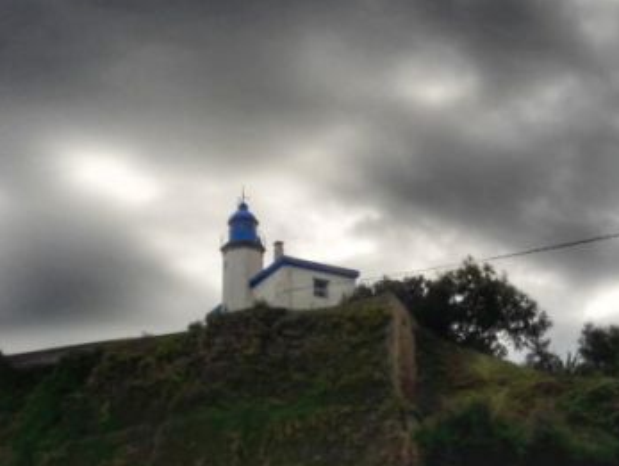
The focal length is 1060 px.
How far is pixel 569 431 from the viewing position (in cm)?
1919

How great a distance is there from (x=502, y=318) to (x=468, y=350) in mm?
6939

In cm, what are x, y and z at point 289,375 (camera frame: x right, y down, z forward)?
(-47, 346, 2551)

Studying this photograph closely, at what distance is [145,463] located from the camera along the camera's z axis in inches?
978

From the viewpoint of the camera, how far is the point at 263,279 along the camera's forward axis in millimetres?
35172

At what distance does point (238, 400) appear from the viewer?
83.7ft

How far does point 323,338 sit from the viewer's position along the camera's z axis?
25.8 m

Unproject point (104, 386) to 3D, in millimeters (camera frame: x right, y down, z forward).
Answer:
(-5485, 4098, 27973)

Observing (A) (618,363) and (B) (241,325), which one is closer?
(A) (618,363)

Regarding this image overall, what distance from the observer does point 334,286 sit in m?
34.6

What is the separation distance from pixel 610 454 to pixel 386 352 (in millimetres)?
7410

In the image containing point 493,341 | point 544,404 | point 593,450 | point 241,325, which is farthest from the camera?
point 493,341

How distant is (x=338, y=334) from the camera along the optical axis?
25.7 metres

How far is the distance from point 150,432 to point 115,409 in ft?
5.87

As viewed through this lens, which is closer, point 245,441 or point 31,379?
point 245,441

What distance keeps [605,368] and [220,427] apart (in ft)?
39.2

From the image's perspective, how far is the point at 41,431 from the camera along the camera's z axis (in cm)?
2763

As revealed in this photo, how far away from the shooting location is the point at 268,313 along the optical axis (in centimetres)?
2701

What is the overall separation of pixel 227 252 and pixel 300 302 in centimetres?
428

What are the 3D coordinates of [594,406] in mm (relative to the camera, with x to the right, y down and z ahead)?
(5621, 3419, 20963)

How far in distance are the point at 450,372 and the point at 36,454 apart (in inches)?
424

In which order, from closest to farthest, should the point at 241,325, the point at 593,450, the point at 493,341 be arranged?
the point at 593,450, the point at 241,325, the point at 493,341

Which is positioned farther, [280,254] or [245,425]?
[280,254]
